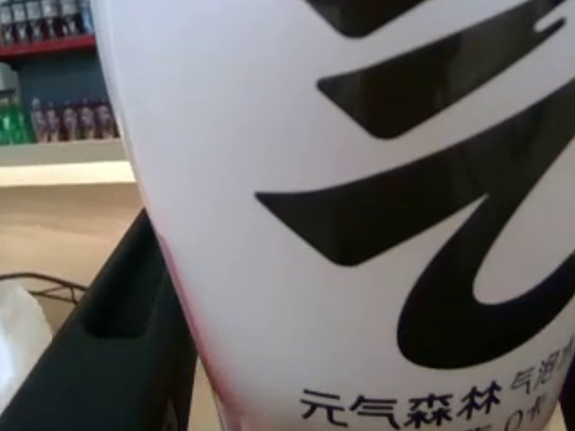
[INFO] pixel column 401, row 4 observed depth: 48 mm.
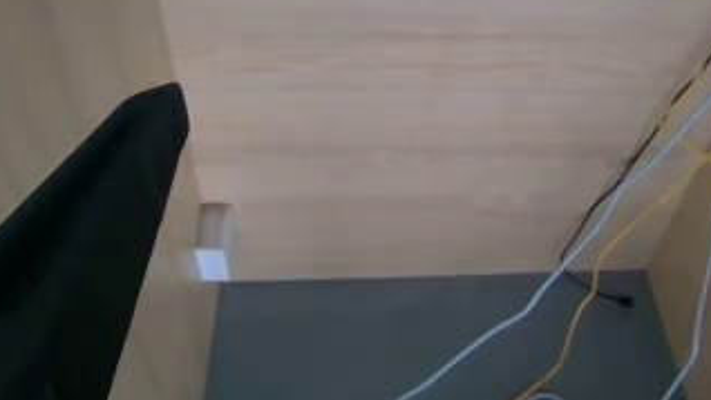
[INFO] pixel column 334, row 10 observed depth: 816 mm.
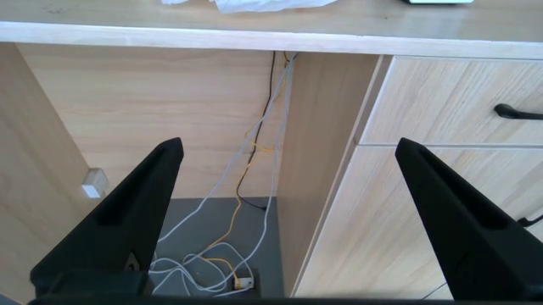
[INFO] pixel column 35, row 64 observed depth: 750 mm.
